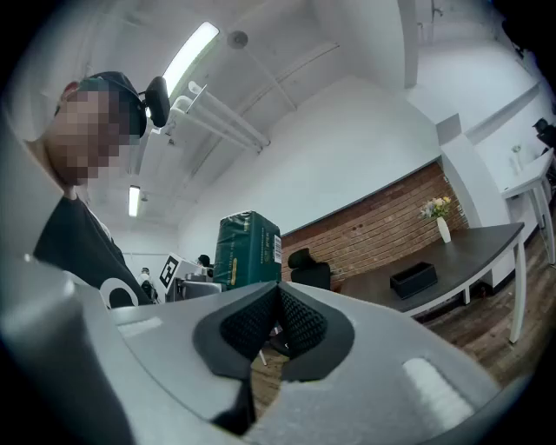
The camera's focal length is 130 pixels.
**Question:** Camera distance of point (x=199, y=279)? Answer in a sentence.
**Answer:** From the lens, point (x=199, y=279) is about 19.9 cm away.

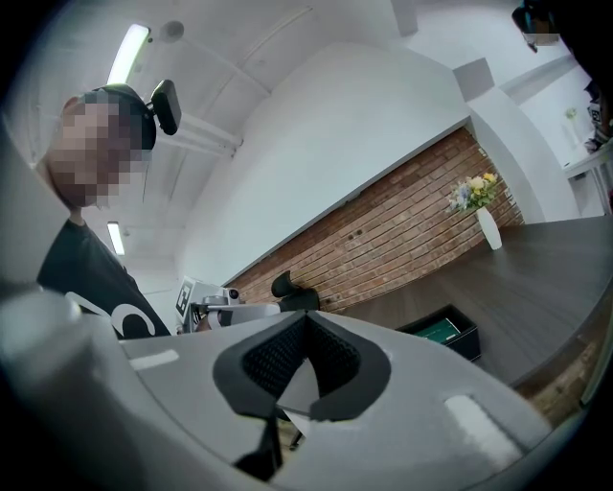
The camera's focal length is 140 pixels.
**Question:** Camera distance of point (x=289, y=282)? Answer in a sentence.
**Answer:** From the lens, point (x=289, y=282) is about 98.0 cm away.

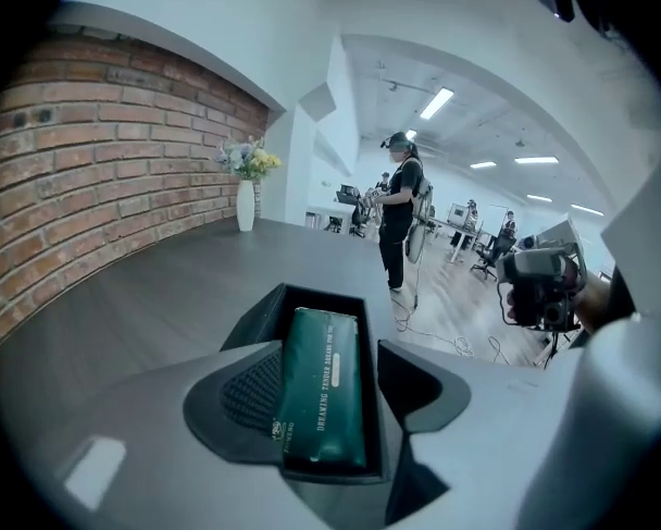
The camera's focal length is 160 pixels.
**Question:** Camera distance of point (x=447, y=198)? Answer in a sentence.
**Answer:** From the lens, point (x=447, y=198) is about 434.1 cm away.

